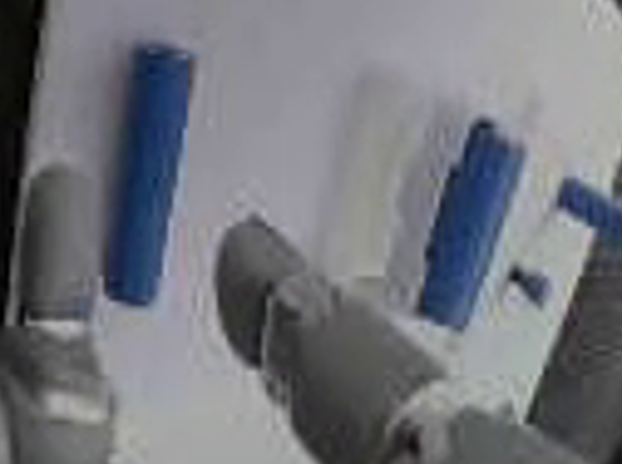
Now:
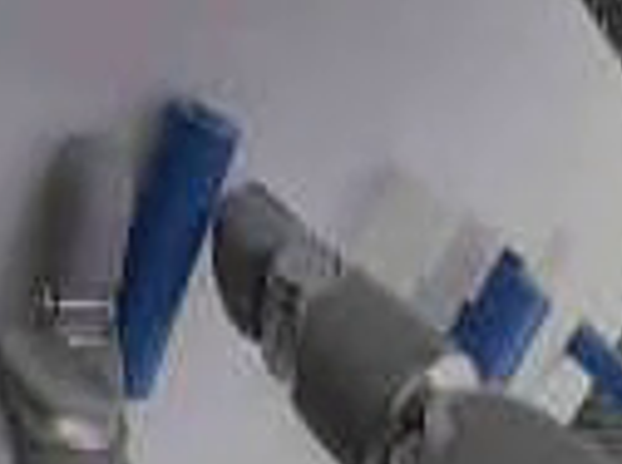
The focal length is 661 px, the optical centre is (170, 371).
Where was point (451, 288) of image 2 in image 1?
[435, 168]
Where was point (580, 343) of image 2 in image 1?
[571, 194]
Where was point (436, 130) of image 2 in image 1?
[416, 41]
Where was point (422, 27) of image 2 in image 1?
out of view
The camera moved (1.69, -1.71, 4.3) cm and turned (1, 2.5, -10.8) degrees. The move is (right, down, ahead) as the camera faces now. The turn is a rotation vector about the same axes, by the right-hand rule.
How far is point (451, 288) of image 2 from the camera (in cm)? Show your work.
Match in image 1: (435, 168)
Lens distortion: too large to triangulate
Estimated depth: about 20.5 cm
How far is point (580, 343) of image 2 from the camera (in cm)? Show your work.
Match in image 1: (571, 194)
Lens distortion: too large to triangulate
Estimated depth: about 26.2 cm
